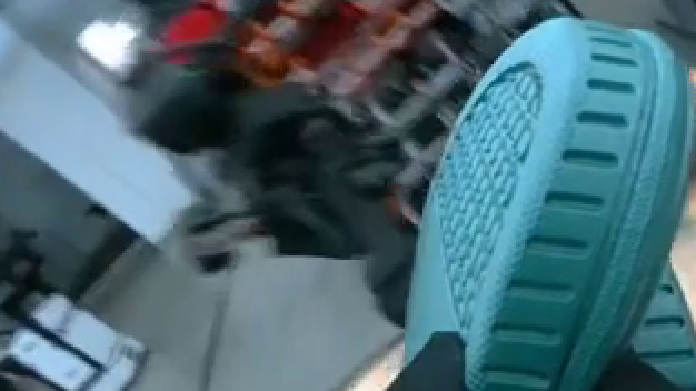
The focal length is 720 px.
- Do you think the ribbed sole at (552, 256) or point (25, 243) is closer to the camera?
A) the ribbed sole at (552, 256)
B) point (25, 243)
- A
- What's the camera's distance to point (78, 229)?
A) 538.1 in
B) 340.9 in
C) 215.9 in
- C
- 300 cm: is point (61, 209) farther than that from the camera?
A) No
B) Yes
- B
